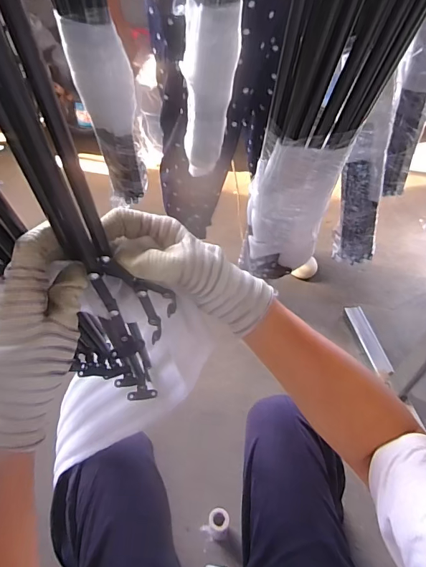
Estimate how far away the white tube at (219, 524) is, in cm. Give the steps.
Edge pixels: (219, 507), (218, 540)
Physical size ≈ 6.8 cm
Size in pixels = √((219 − 218)² + (540 − 507)²) = 33 px
Focal length ≈ 400 px
Distance = focal length × physical size / size in pixels = 400 × 6.8 / 33 = 82.4 cm
